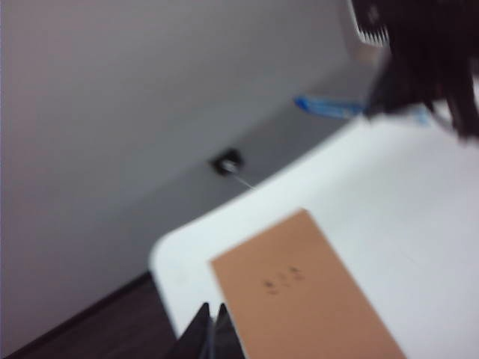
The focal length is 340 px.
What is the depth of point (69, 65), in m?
0.651
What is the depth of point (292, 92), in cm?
97.1
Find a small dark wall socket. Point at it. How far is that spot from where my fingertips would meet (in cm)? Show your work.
Where the fingertips would meet: pixel (212, 316), depth ~ 9.5 cm
Small dark wall socket: pixel (228, 164), depth ~ 104.9 cm
Forward = object depth - fingertip depth = 104.9 - 9.5 = 95.4 cm
Right of the fingertips ~ -4.4 cm
Down from the fingertips ~ -8.8 cm
Total distance = sqrt(forward**2 + right**2 + down**2) = sqrt(95.4**2 + (-4.4)**2 + (-8.8)**2) = 95.9 cm
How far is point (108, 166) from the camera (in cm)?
85.7
